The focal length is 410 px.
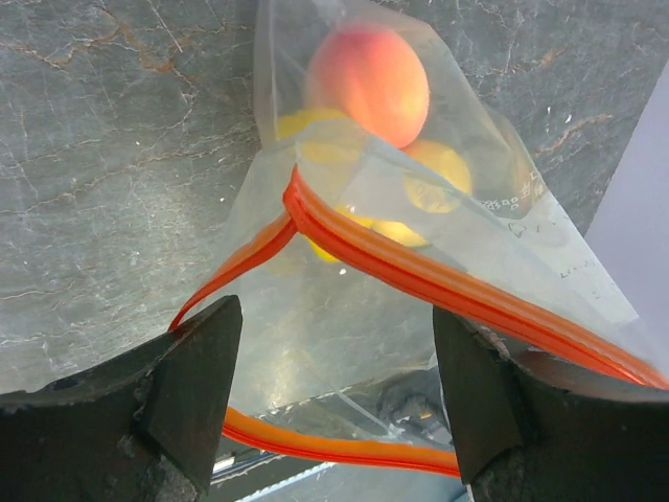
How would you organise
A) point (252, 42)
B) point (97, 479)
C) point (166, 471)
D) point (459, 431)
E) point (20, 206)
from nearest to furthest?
point (97, 479)
point (166, 471)
point (459, 431)
point (20, 206)
point (252, 42)

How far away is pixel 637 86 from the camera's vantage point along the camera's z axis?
1.703 ft

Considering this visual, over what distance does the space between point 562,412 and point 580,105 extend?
1.668 feet

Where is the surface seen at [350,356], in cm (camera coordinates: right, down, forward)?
(1.0, 11.2, 43.1)

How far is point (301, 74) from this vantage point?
10.56 inches

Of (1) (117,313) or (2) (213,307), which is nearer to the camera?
(2) (213,307)

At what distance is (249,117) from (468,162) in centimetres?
23.1

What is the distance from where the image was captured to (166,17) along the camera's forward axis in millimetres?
214

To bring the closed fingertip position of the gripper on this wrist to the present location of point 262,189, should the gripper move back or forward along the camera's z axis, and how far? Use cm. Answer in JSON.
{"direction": "forward", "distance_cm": 14.0}

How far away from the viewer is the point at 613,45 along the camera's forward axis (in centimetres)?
44.9

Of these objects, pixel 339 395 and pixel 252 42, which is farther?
pixel 339 395

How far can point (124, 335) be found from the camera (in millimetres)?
280

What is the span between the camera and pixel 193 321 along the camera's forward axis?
114mm

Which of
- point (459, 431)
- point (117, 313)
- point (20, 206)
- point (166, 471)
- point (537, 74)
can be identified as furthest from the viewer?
point (537, 74)

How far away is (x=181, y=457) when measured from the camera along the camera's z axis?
93mm

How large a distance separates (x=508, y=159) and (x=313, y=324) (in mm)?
269

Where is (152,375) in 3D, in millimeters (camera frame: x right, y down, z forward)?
(-38, 25, 81)

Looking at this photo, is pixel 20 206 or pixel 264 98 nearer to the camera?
pixel 20 206

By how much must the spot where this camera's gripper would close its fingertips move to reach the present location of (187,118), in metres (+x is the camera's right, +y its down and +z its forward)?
(-0.089, -0.098, 0.093)

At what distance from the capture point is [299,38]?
10.14 inches

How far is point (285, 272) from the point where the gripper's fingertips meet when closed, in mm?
190

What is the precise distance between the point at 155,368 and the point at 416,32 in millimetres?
303

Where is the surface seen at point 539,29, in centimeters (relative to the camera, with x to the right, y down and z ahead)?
(18.5, -20.4, 37.4)

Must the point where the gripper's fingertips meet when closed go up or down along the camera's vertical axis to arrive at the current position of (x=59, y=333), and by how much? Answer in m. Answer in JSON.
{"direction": "down", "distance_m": 0.033}

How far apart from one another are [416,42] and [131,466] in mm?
319

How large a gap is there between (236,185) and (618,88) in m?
0.491

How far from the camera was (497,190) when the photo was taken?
0.444m
